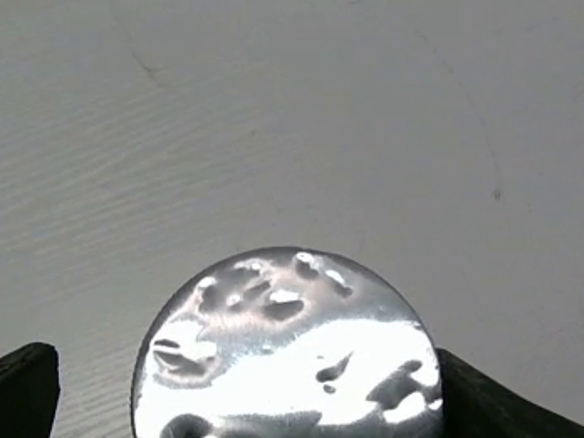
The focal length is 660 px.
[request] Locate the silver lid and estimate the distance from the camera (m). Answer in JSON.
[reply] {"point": [287, 401], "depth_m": 0.117}
